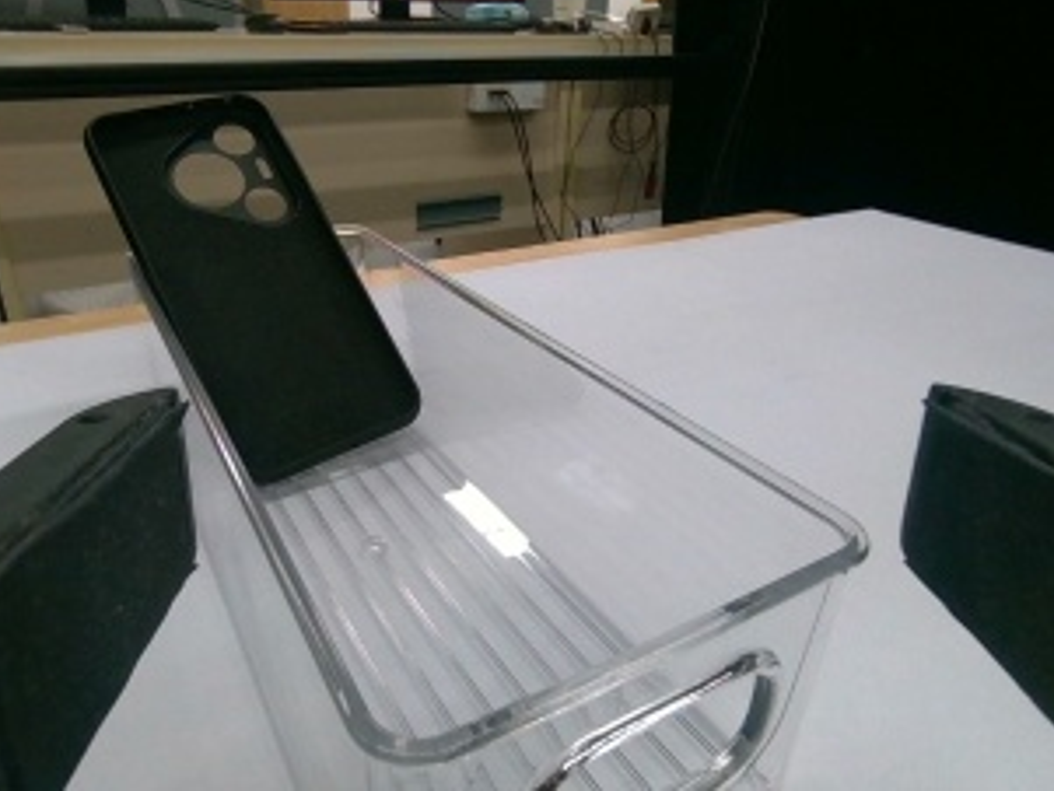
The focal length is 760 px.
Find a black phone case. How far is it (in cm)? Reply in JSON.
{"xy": [243, 260], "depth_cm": 30.5}
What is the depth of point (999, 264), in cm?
54.4
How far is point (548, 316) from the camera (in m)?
0.444
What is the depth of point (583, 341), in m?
0.410
